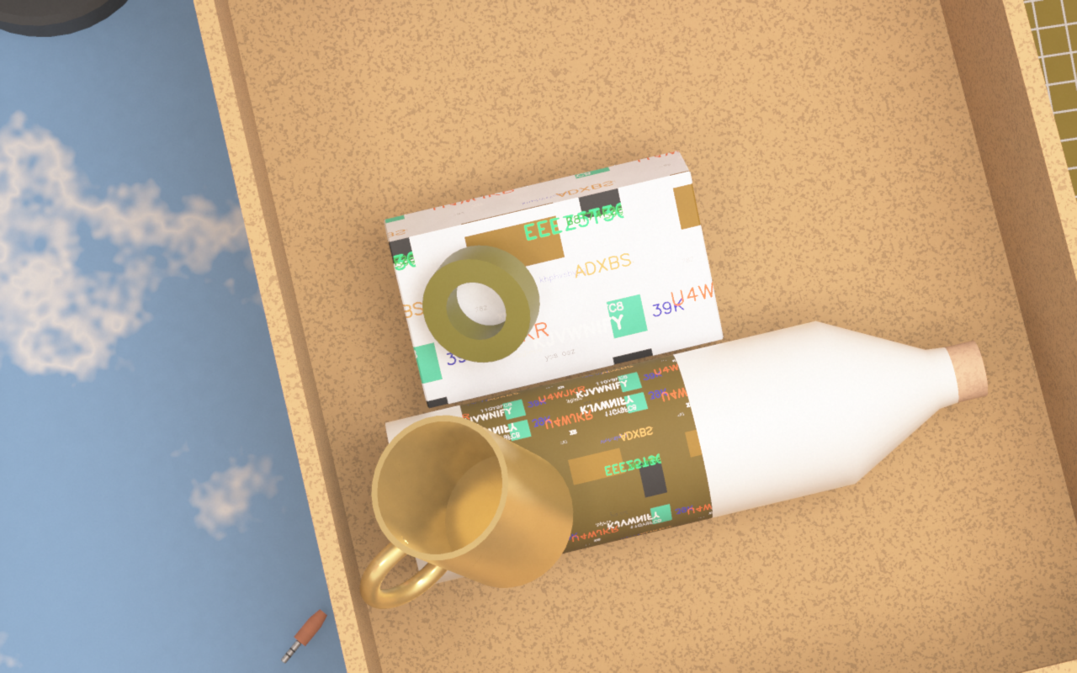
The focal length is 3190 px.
**What's the camera depth reading for the bottle located at x=724, y=425? (in metres) Just the number.**
1.63

**Can you tell how far the plug located at x=305, y=633 is from the camera? (in metres) Just the number.**
1.70

**What's the range from the camera to the spot at x=469, y=480? (in metres) Just the number.**
1.62

**Work out how far the spot at x=1066, y=592 is from the camera's viewpoint. (in metres) Just the number.**
1.71

**What is the direct line distance between the bottle located at x=724, y=425 and the mug located at x=454, y=505? (in metres) Just the number.**
0.14

